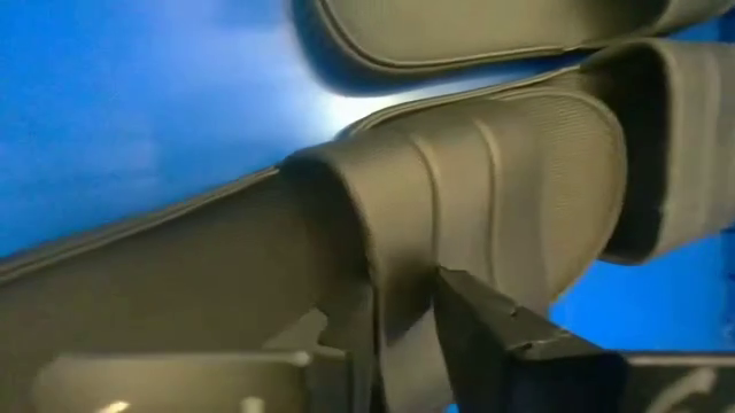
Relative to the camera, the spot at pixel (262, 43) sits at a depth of 16.4 cm.
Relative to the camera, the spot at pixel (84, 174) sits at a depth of 15.5 cm.
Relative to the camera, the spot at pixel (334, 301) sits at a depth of 7.7 cm.
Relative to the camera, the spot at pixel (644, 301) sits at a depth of 22.9 cm.
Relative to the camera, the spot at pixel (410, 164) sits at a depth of 9.9 cm.
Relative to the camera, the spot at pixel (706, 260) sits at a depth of 23.8 cm.
